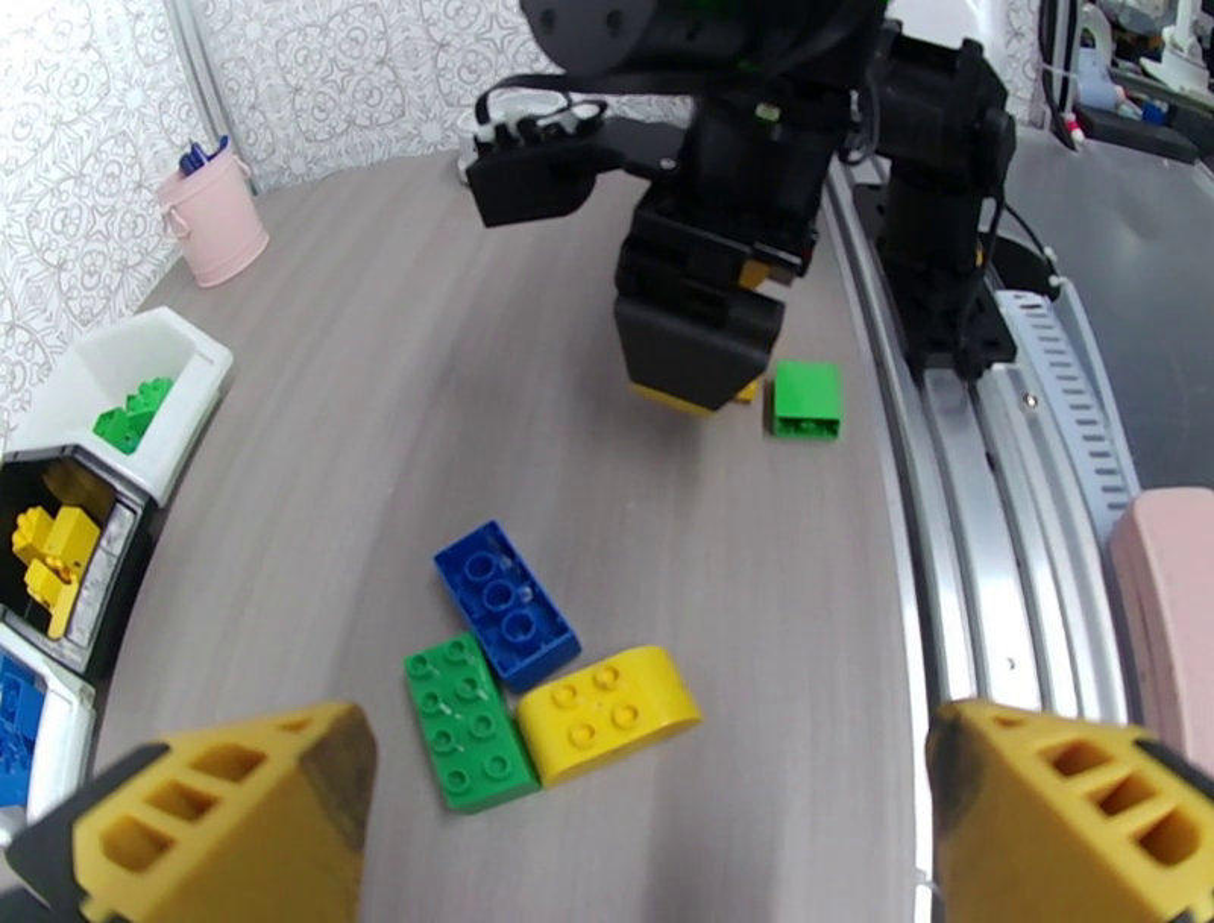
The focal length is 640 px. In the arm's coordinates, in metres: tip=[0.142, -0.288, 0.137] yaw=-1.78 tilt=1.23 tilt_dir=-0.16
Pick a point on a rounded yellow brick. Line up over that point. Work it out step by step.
Rounded yellow brick: pixel (607, 714)
Spot straight below the gripper: (693, 837)
Offset right in the image ≈ -0.027 m
Offset up in the image ≈ 0.043 m
Image right, in the arm's axes = (cos(yaw), sin(yaw)) = (cos(-1.78), sin(-1.78)) = (-0.208, -0.978)
Image up, in the arm's axes = (-sin(yaw), cos(yaw)) = (0.978, -0.208)
Move = offset right · image right + offset up · image up = -0.027 · (-0.208, -0.978) + 0.043 · (0.978, -0.208) = (0.048, 0.017) m
Target = tip + move = (0.142, -0.288) + (0.048, 0.017) = (0.190, -0.271) m
Length of the move = √(0.048² + 0.017²) = 0.051 m
Already lined up (within 0.02 m)? 0.051 ≥ 0.02, so no
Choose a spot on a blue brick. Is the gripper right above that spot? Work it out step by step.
Blue brick: pixel (506, 603)
Spot straight below the gripper: (693, 837)
Offset right in the image ≈ -0.066 m
Offset up in the image ≈ 0.087 m
Image right, in the arm's axes = (cos(yaw), sin(yaw)) = (cos(-1.78), sin(-1.78)) = (-0.208, -0.978)
Image up, in the arm's axes = (-sin(yaw), cos(yaw)) = (0.978, -0.208)
Move = offset right · image right + offset up · image up = -0.066 · (-0.208, -0.978) + 0.087 · (0.978, -0.208) = (0.099, 0.046) m
Target = tip + move = (0.142, -0.288) + (0.099, 0.046) = (0.241, -0.242) m
Length of the move = √(0.099² + 0.046²) = 0.109 m
Lined up (within 0.02 m)? 0.109 ≥ 0.02, so no
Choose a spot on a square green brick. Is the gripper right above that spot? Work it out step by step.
Square green brick: pixel (806, 400)
Spot straight below the gripper: (693, 837)
Offset right in the image ≈ 0.064 m
Offset up in the image ≈ 0.184 m
Image right, in the arm's axes = (cos(yaw), sin(yaw)) = (cos(-1.78), sin(-1.78)) = (-0.208, -0.978)
Image up, in the arm's axes = (-sin(yaw), cos(yaw)) = (0.978, -0.208)
Move = offset right · image right + offset up · image up = 0.064 · (-0.208, -0.978) + 0.184 · (0.978, -0.208) = (0.167, -0.101) m
Target = tip + move = (0.142, -0.288) + (0.167, -0.101) = (0.309, -0.389) m
Length of the move = √(0.167² + (-0.101)²) = 0.195 m
Lined up (within 0.02 m)? 0.195 ≥ 0.02, so no
